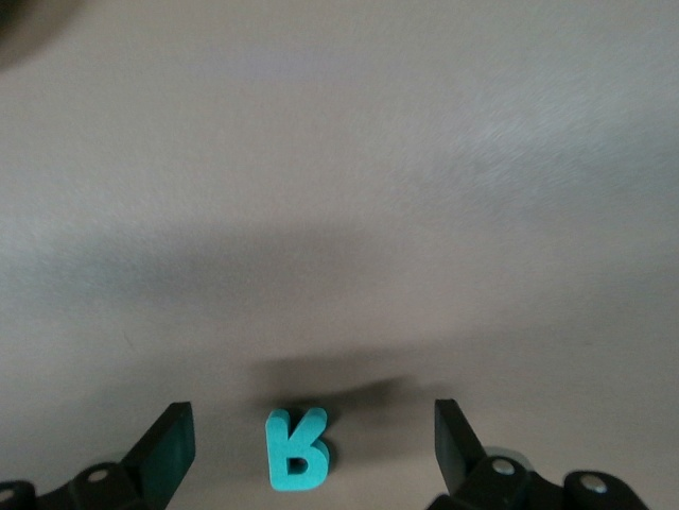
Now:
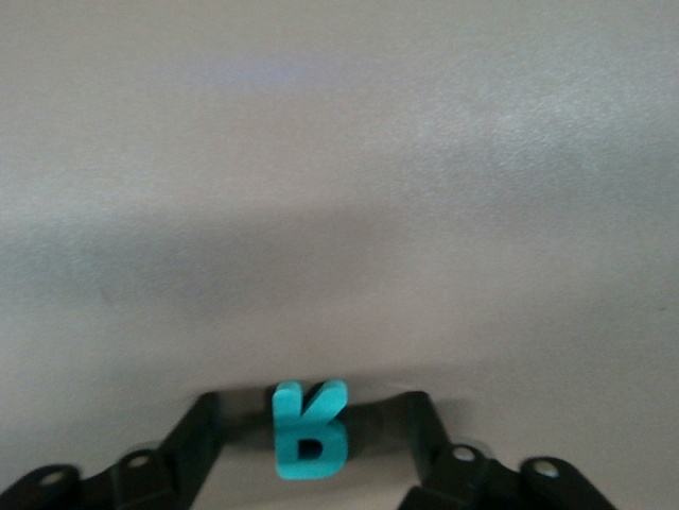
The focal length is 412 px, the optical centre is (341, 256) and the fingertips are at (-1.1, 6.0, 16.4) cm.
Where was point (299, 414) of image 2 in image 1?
[287, 437]
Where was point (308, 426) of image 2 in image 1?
[295, 446]
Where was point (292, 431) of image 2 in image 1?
[282, 451]
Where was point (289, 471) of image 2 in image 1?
[280, 483]
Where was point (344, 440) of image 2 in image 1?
[325, 456]
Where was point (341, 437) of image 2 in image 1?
[322, 454]
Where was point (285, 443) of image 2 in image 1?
[277, 461]
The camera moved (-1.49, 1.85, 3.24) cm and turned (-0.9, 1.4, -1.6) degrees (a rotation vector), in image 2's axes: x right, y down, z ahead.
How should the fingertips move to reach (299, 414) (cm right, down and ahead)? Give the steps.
In image 1: (287, 437)
Lens distortion: small
Corrected for the turn = (287, 437) rotated by (0.9, -1.4, 1.6) degrees = (272, 428)
Parallax in x = 272 - 299 = -27 px
Pixels from centre = 272 - 341 = -69 px
Depth = (focal length * move right - pixels from centre * move ahead) / parallax = (412 * (-1.49) - (-69) * 3.24) / (-27) = (-613.88 - (-223.56)) / (-27) = -390.32 / (-27) = 14.5 cm
Right of the camera = (x - centre x) * depth / focal length = (299 - 341) * 14.5 / 412 = -1.5 cm
Down from the camera = (y - centre y) * depth / focal length = (414 - 256) * 14.5 / 412 = 5.6 cm
From the fingertips = (right, down, depth) - fingertips = (-1.5, 5.6, 14.5) - (-1.1, 6.0, 16.4) = (-0.4, -0.4, -1.9) cm
Would closing now pinch that exact spot? yes
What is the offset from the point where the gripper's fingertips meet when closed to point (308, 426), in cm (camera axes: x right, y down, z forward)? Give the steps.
In image 1: (295, 446)
Lens distortion: small
Corrected for the turn = (295, 446) rotated by (0.9, -1.4, 1.6) degrees = (280, 437)
Parallax in x = 280 - 308 = -28 px
Pixels from centre = 280 - 341 = -61 px
Depth = (focal length * move right - pixels from centre * move ahead) / parallax = (412 * (-1.49) - (-61) * 3.24) / (-28) = (-613.88 - (-197.64)) / (-28) = -416.24 / (-28) = 14.9 cm
Right of the camera = (x - centre x) * depth / focal length = (308 - 341) * 14.9 / 412 = -1.2 cm
Down from the camera = (y - centre y) * depth / focal length = (426 - 256) * 14.9 / 412 = 6.1 cm
From the fingertips = (right, down, depth) - fingertips = (-1.2, 6.1, 14.9) - (-1.1, 6.0, 16.4) = (-0.1, 0.1, -1.5) cm
Would closing now pinch that exact spot? yes
